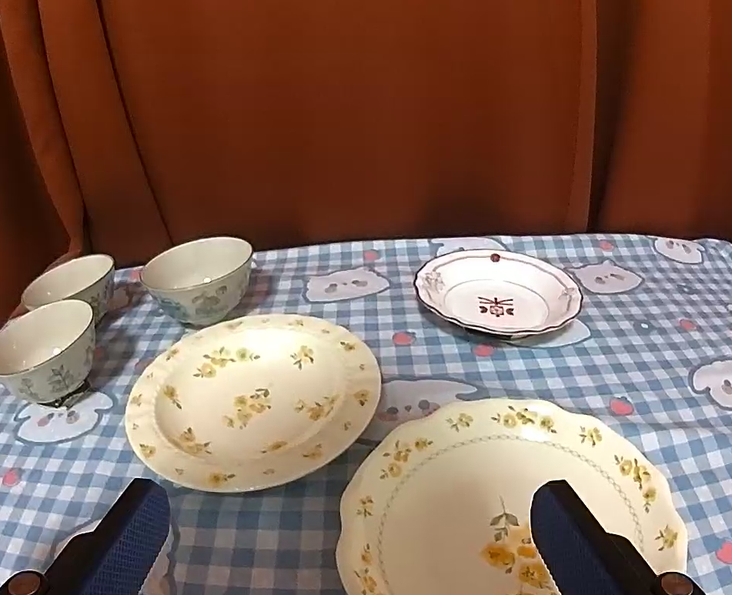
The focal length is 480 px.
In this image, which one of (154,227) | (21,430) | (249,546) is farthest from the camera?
(154,227)

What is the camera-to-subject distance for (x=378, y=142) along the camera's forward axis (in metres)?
0.586

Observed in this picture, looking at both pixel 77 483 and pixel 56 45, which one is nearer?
pixel 77 483

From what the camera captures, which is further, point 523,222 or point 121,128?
point 523,222

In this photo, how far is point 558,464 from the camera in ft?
0.983

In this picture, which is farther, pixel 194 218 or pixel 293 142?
pixel 194 218

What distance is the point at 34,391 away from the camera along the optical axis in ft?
1.138

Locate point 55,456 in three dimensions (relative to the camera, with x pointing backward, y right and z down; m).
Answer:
(-0.335, -0.275, 0.132)

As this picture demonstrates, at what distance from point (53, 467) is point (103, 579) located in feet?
1.143

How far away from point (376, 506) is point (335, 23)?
0.511 meters

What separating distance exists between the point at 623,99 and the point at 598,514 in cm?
55.7

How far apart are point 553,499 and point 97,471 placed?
358mm

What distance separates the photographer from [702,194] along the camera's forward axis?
2.025ft

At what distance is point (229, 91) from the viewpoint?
0.536 meters

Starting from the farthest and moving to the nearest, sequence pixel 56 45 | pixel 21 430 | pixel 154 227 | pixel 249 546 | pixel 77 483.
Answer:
pixel 154 227, pixel 56 45, pixel 21 430, pixel 77 483, pixel 249 546

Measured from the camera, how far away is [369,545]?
0.801ft

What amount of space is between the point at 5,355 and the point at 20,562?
224mm

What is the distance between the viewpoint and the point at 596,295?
52.5 centimetres

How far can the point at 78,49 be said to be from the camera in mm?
458

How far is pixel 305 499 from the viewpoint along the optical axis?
0.990ft

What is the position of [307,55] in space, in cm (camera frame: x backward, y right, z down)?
(-51.8, -6.7, -29.5)

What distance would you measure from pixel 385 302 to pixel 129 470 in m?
0.318

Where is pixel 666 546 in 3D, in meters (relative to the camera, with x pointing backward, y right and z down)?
(-0.213, 0.184, 0.142)
